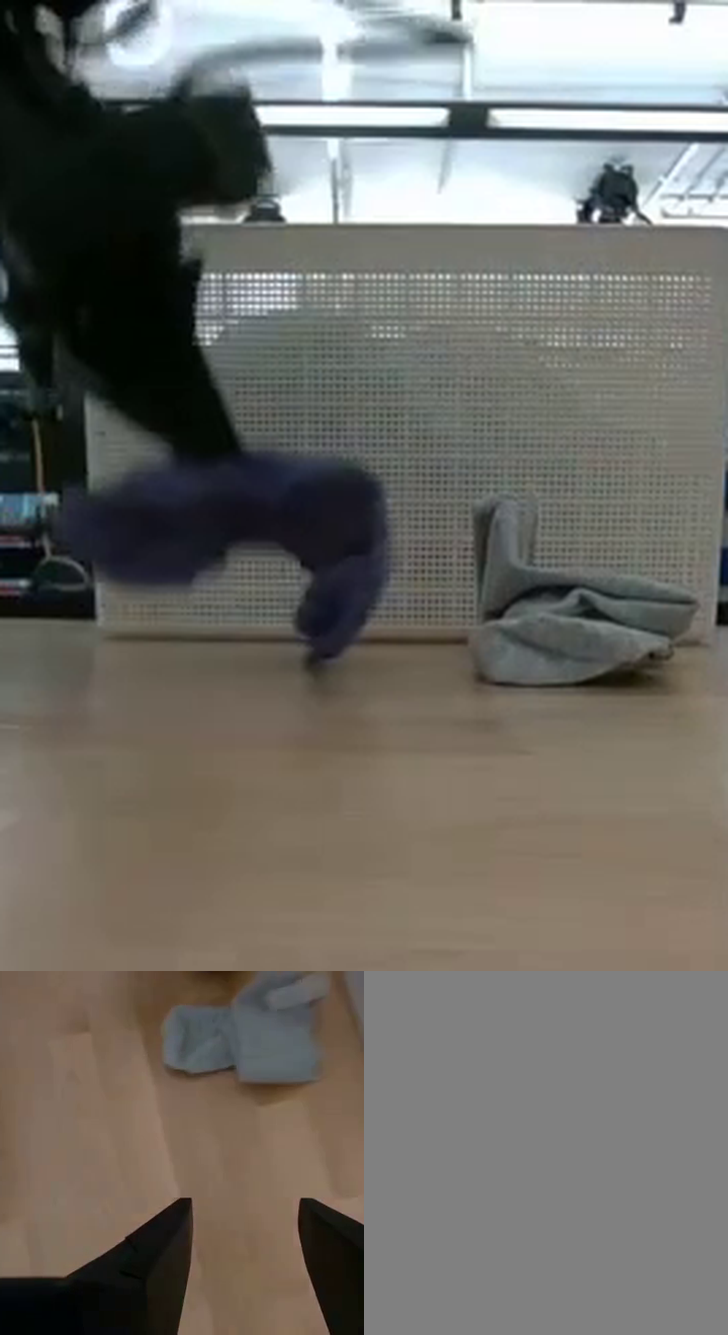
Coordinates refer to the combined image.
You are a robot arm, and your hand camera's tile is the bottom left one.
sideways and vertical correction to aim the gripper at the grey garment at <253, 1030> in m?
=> Move 0.023 metres to the right and 0.057 metres up to align with the grey garment at <253, 1030>.
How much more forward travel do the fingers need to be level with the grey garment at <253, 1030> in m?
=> Close to 0.210 metres.
